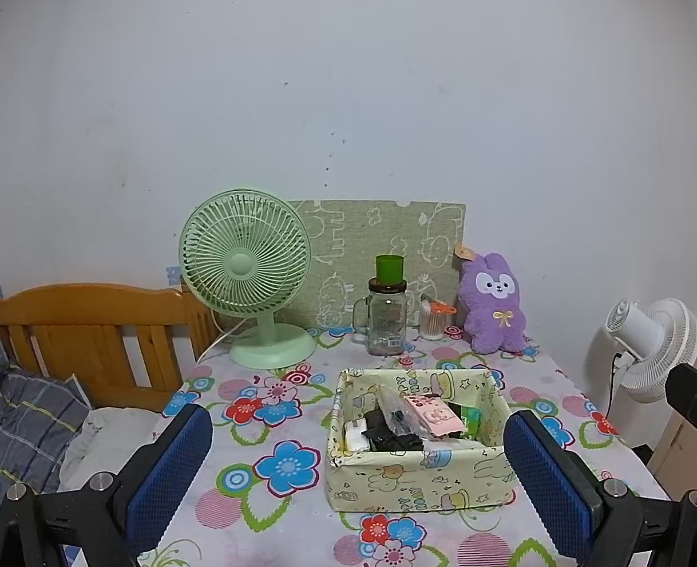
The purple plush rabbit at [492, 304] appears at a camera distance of 666 mm.
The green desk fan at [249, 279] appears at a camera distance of 533 mm.
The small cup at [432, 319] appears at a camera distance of 713 mm.
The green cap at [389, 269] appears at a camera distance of 636 mm.
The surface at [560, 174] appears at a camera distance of 707 mm.
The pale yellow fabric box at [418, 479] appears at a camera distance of 295 mm.
